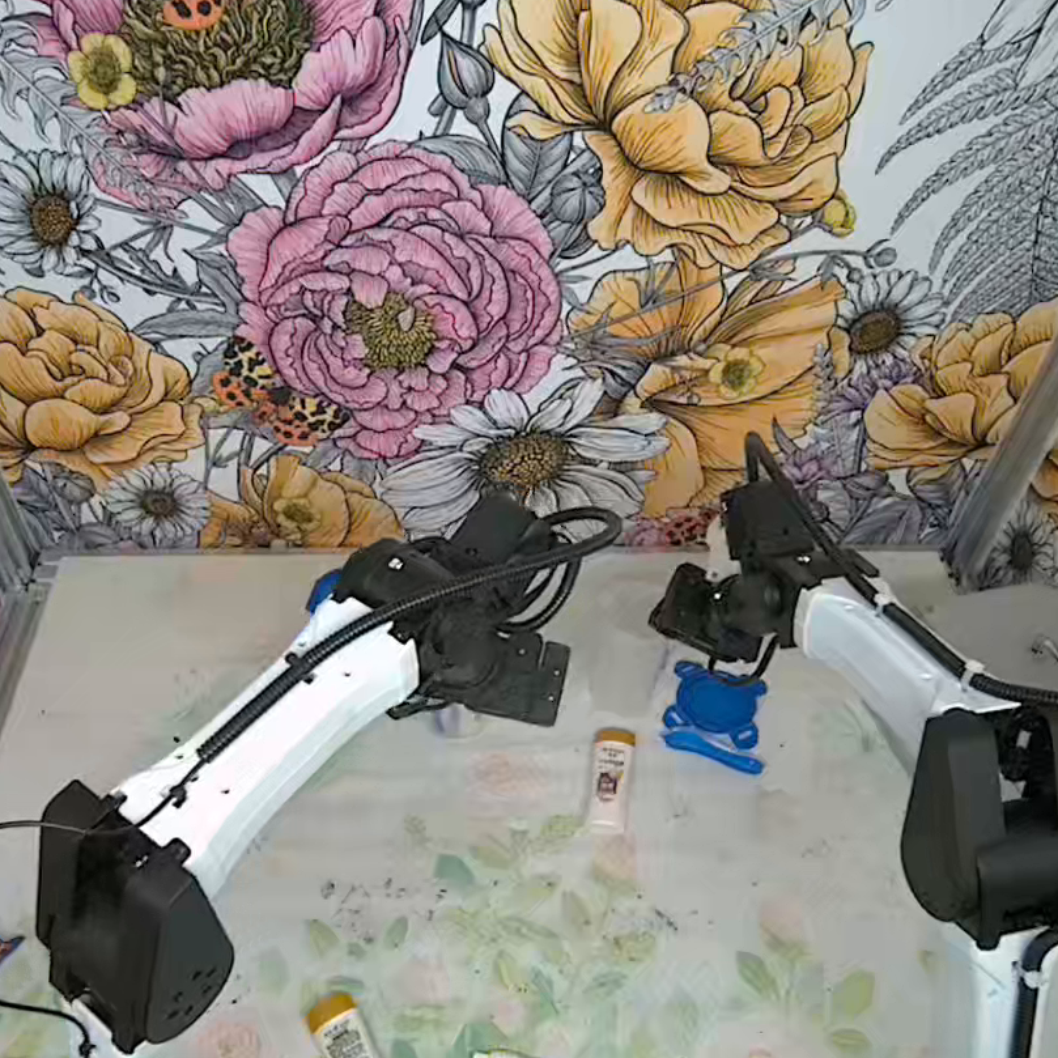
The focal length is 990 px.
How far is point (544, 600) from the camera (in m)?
0.707
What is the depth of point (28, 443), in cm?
115.0
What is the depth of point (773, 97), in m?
0.869
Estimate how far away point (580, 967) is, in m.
0.903
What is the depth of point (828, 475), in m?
1.194
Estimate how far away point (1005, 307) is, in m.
1.026
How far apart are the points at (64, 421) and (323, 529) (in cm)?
32.4
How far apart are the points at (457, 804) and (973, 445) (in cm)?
73.5
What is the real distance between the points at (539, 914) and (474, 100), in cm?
73.9
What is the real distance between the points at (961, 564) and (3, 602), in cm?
121.7
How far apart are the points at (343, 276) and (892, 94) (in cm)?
52.3
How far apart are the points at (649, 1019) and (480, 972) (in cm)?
15.3
